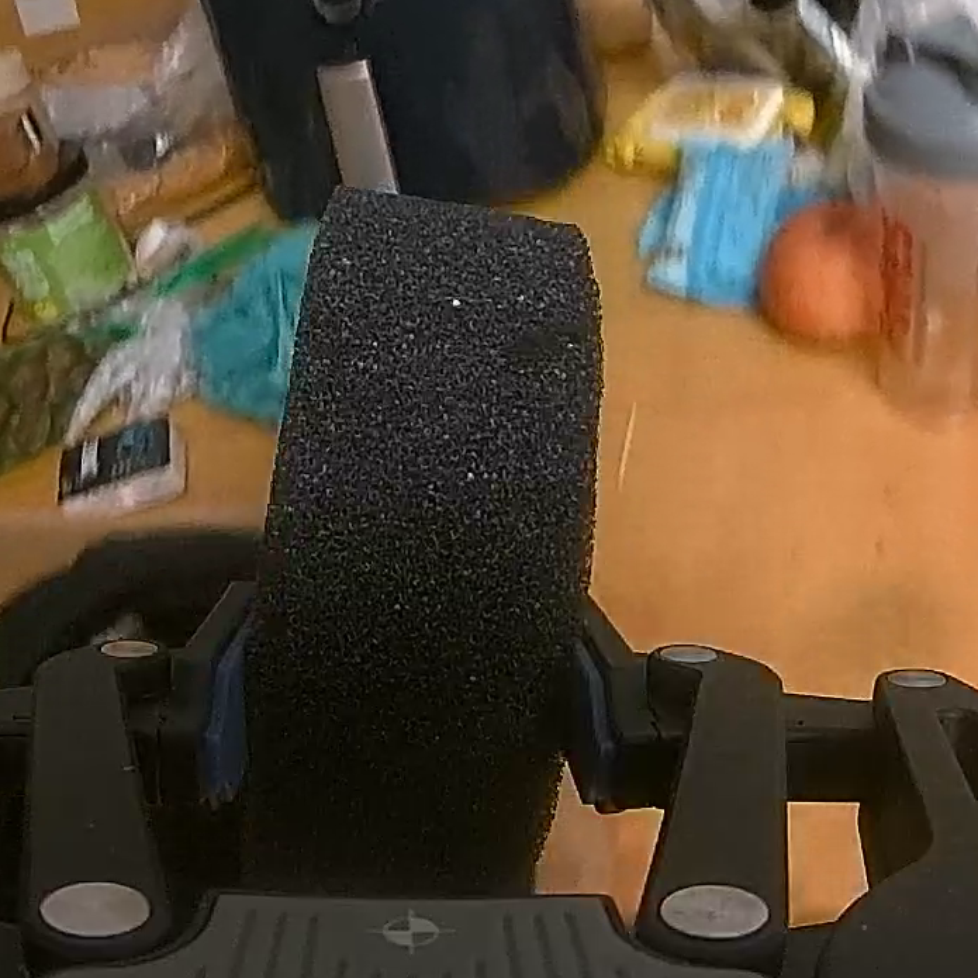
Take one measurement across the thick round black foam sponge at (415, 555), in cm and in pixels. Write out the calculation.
Actual span ≈ 3.5 cm
Edge pixels: (265, 534), (588, 580)
Span in the image = sqrt((588 - 265)^2 + (580 - 534)^2) = 326 px
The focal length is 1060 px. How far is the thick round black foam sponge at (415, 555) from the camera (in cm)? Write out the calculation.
Distance = focal length * actual span / span in the image = 1060 * 3.5 / 326 = 11.4 cm
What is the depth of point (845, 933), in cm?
5.5
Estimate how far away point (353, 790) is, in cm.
10.9
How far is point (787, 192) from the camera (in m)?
0.624
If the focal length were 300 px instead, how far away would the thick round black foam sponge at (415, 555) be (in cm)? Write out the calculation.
Distance = focal length * actual span / span in the image = 300 * 3.5 / 326 = 3.2 cm
